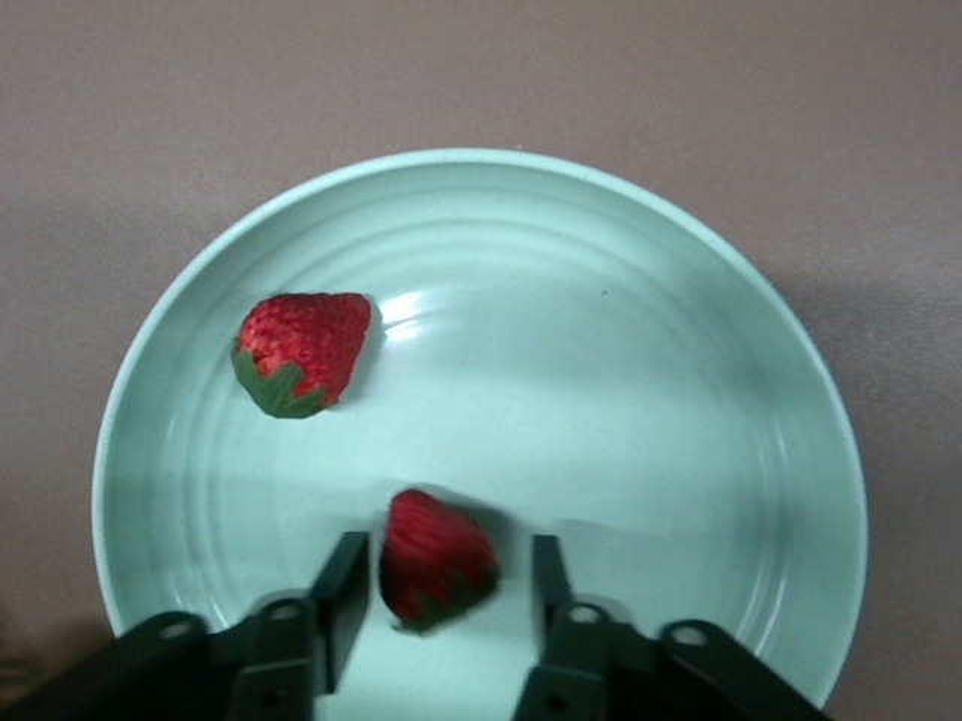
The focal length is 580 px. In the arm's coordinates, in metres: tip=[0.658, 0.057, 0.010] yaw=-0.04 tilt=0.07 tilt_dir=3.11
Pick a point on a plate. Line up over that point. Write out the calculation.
Plate: at (722, 376)
Going straight down, the gripper lands at: (449, 587)
Gap right in the picture: about 0.074 m
Gap up in the picture: about 0.060 m
Picture right, in the arm's axes = (cos(yaw), sin(yaw)) = (cos(-0.04), sin(-0.04)) = (0.999, -0.040)
Picture up, in the arm's axes = (-sin(yaw), cos(yaw)) = (0.040, 0.999)
Move = gap right * picture right + gap up * picture up = 0.074 * (0.999, -0.040) + 0.060 * (0.040, 0.999) = (0.076, 0.057) m
New position = tip + move = (0.658, 0.057) + (0.076, 0.057) = (0.734, 0.114) m
Length of the move = sqrt(0.076^2 + 0.057^2) = 0.095 m
Lined up already (within 0.02 m)? 0.095 >= 0.02, so no
